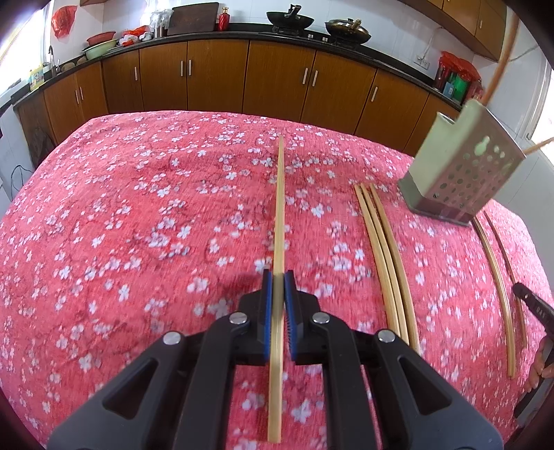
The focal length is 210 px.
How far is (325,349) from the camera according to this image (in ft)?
0.220

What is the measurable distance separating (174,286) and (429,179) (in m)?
0.245

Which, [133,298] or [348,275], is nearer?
[133,298]

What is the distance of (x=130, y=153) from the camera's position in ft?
0.613

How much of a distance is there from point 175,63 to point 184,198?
4.556 feet

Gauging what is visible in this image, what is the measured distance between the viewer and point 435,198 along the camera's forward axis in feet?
0.606

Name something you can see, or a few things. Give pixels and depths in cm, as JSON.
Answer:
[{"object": "single bamboo chopstick", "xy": [279, 215], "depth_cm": 15.6}]

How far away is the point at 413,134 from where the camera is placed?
3.944 ft

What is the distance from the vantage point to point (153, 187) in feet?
0.534

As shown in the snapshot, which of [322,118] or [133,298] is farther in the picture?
[322,118]

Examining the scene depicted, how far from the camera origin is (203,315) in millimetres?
109

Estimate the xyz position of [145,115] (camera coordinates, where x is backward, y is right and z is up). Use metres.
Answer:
(-0.251, -0.202, 0.171)

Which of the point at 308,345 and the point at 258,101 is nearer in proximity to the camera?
the point at 308,345

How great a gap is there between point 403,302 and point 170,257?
0.168m

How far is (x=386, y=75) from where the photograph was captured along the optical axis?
3.039ft

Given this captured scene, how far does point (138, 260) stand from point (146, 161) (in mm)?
114

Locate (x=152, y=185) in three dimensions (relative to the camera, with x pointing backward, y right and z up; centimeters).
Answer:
(-16.4, -11.0, 3.6)

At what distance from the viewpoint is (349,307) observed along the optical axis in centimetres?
12.6
